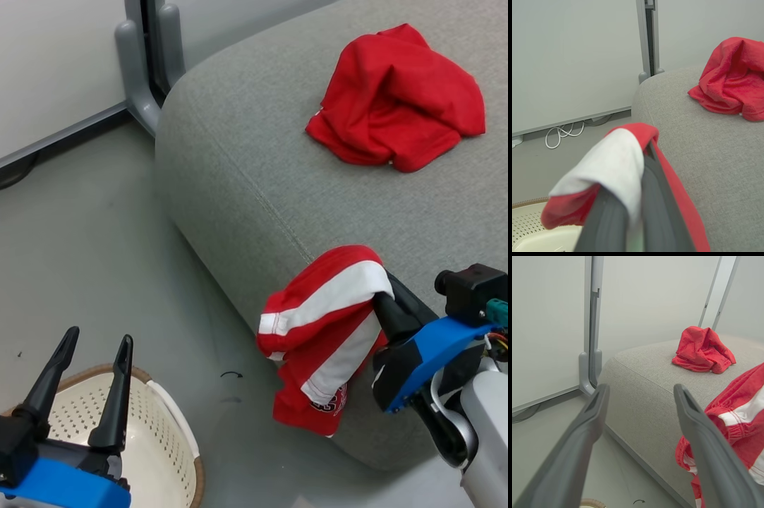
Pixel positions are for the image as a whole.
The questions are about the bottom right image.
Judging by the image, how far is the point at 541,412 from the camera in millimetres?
754

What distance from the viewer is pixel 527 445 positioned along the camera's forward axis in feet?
2.005

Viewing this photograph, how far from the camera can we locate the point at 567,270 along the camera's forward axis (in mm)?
561

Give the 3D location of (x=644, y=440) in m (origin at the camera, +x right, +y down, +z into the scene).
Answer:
(0.018, 0.153, 0.455)

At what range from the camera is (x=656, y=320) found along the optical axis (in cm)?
102.0

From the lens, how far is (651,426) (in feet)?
1.386

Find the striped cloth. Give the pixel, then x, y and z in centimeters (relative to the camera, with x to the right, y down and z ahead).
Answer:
[759, 410], at (12.9, 3.1, 17.4)

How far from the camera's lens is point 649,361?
492 mm

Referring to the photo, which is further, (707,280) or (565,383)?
(707,280)

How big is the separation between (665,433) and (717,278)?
54.35 inches

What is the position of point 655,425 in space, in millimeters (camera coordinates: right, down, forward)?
(42, 105, 413)

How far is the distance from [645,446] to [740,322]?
4.183ft

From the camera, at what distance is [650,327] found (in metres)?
1.013

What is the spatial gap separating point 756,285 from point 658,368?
1.192 meters

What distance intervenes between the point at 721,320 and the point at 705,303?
20.1 centimetres

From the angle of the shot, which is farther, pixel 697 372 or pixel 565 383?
pixel 565 383

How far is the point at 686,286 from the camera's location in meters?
1.073

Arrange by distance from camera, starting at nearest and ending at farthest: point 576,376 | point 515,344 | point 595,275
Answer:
point 515,344 → point 595,275 → point 576,376
